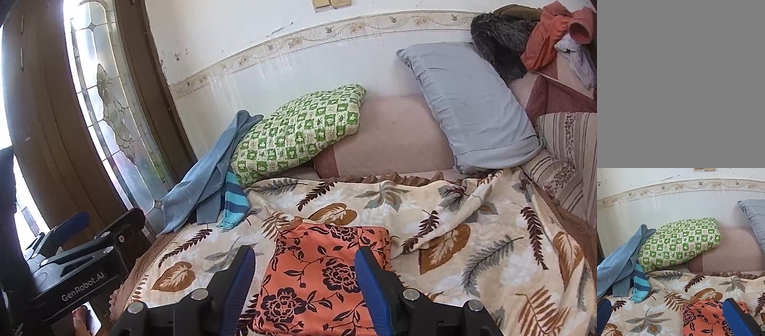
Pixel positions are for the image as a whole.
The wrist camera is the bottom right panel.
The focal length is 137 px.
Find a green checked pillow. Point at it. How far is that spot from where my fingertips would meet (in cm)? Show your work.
Where the fingertips would meet: pixel (665, 296), depth: about 13.1 cm
Green checked pillow: pixel (680, 245), depth: about 77.2 cm
Ahead = object depth - fingertip depth = 77.2 - 13.1 = 64.1 cm
Right of the fingertips: about 8.1 cm
Down from the fingertips: about -12.0 cm
Straight-line distance = sqrt(ahead^2 + right^2 + down^2) = sqrt(64.1^2 + 8.1^2 + (-12.0)^2) = 65.7 cm
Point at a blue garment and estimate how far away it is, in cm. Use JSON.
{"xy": [620, 267], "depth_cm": 69.2}
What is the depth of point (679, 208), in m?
1.04
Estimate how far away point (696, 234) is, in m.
0.77
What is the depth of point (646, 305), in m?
0.60
